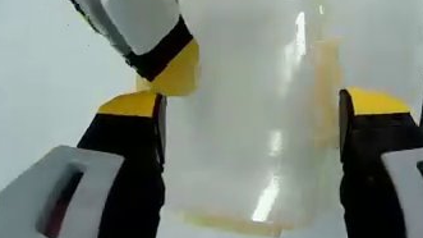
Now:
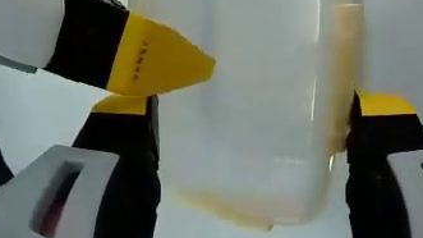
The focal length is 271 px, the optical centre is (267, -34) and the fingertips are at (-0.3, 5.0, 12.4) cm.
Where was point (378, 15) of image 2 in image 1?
[348, 75]
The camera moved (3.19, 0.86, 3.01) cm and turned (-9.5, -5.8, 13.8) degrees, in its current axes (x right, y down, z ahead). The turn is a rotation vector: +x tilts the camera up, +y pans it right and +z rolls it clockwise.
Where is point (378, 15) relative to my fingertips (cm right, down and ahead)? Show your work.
In image 1: (348, 75)
Lens distortion: too large to triangulate
Depth by eye ~ 16.0 cm
Right of the camera ~ 7.1 cm
Down from the camera ~ 3.1 cm
From the fingertips = (right, down, depth) - fingertips = (7.1, 3.1, 16.0) - (-0.3, 5.0, 12.4) = (7.4, -1.9, 3.6) cm
Would closing now pinch that exact spot? no
